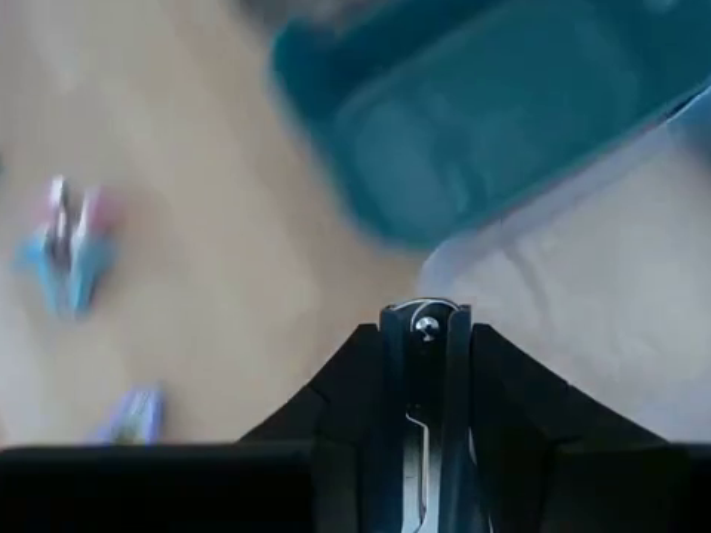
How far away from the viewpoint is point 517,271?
0.935 ft

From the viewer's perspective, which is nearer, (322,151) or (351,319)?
(322,151)

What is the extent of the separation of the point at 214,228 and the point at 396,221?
0.123 m

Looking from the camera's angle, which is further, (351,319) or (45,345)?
(45,345)

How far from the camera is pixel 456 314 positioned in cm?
9.3

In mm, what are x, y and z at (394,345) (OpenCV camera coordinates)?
(8, 15, 93)

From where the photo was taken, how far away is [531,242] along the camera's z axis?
0.286 meters

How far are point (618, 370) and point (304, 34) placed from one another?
254mm

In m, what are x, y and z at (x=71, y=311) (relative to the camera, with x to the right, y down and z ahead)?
(-0.186, 0.030, 0.325)

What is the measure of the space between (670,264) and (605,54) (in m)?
0.133

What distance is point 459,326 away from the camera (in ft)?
0.306

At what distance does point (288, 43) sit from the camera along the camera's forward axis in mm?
250

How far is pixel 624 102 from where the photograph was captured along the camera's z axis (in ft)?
0.927

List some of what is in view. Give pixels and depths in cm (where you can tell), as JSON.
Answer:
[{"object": "stapler remover", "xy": [416, 329], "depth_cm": 9.5}, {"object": "teal bin", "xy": [531, 102], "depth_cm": 29.4}, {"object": "clear bin", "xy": [619, 326]}]

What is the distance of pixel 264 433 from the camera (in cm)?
6.1

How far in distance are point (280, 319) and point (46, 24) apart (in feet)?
0.971

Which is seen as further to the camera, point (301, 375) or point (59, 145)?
point (59, 145)

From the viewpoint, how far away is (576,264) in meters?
0.279
